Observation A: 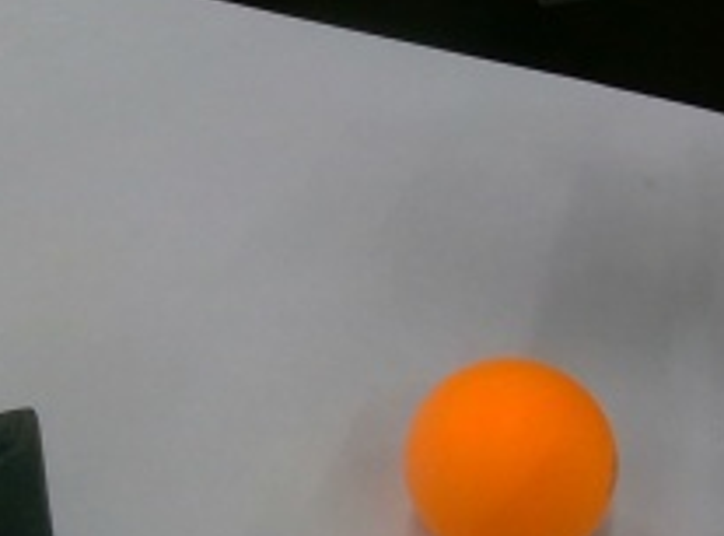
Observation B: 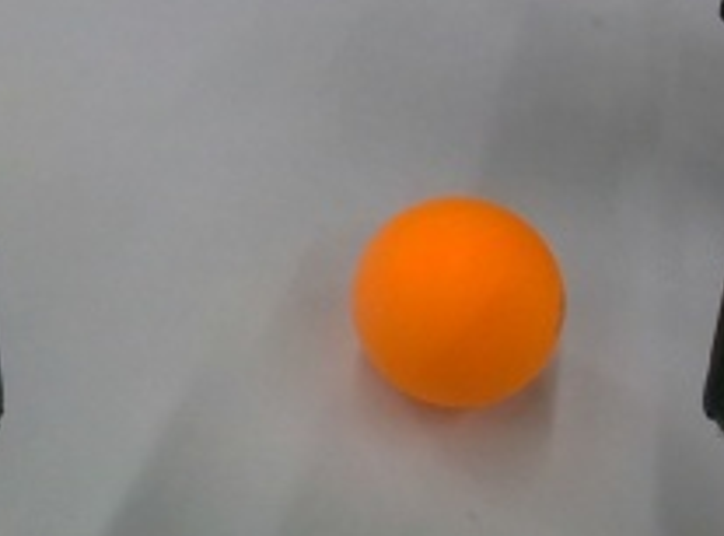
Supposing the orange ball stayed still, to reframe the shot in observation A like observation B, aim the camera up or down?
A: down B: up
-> A: down
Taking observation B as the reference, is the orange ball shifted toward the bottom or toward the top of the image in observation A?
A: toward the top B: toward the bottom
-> B: toward the bottom
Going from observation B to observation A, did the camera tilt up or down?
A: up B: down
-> A: up
